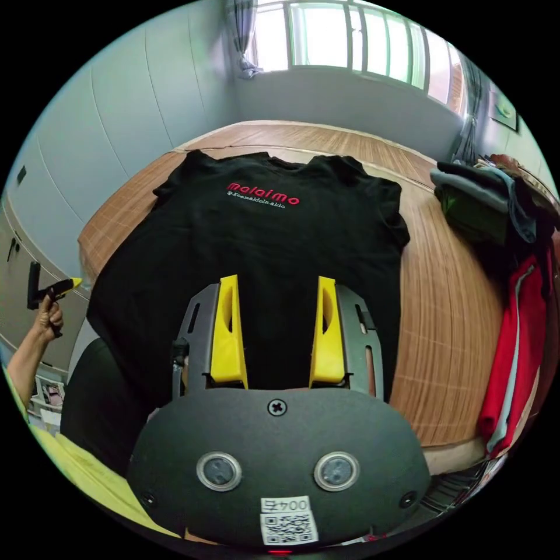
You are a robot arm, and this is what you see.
Q1. distance camera point (185,201)
Answer in cm. Just the number.
A1. 38.2

Q2. What's the distance from my viewpoint to point (136,284) (cm)? Just the number.
A2. 26.0

Q3. I wonder if point (156,192) is further away from the camera than point (307,323). (Y/N)
A3. Y

Q4. What distance is point (261,251) from the camera at (cm)? Just the number.
A4. 28.8

Q5. how far apart point (150,314) and point (136,284)
Answer in cm. Just the number.
A5. 9.3

Q6. Is the camera closer to point (324,223) than to point (150,314)? (Y/N)
A6. N

Q7. Estimate how far point (307,323) lies from point (261,251) in the physical scene. Answer in cm. Just the number.
A7. 14.9

